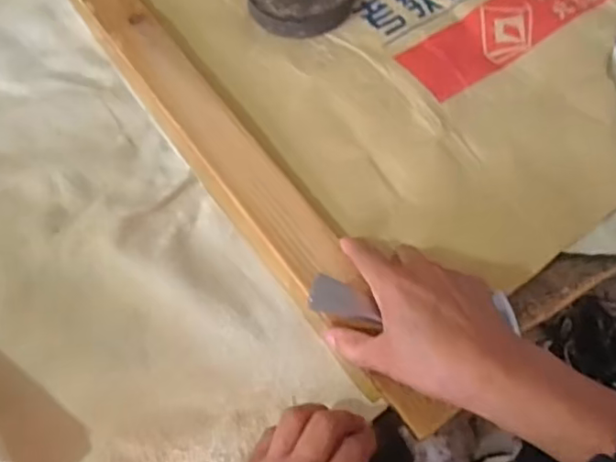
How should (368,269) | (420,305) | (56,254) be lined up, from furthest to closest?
(56,254) > (368,269) > (420,305)

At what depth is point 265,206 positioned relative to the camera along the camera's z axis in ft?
1.439

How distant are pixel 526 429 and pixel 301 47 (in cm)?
36.2

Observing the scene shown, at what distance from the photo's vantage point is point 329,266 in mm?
413

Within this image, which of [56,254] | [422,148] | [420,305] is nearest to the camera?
[420,305]

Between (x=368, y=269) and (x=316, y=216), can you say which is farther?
(x=316, y=216)

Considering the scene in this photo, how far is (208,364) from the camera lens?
389mm

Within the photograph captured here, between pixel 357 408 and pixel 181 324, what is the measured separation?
13.4 cm

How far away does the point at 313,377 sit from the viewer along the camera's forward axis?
1.285ft

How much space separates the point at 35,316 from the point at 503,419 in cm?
31.4

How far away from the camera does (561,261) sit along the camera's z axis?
437mm

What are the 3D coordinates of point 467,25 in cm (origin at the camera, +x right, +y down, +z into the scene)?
(14.0, -18.1, 53.3)

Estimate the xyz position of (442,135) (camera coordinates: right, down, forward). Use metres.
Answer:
(0.106, -0.076, 0.474)

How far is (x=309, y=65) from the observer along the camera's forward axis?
0.508 m

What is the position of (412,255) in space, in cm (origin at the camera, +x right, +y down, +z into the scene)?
(6.8, 1.7, 38.9)

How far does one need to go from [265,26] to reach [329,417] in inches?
14.12

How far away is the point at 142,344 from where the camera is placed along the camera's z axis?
39.2cm

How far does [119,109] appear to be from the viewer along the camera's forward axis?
490 millimetres

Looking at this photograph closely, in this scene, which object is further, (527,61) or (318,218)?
(527,61)

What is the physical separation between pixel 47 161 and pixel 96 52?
0.122m

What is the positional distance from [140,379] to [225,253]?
110 millimetres

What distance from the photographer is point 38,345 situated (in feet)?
1.266

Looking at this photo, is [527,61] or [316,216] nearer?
[316,216]
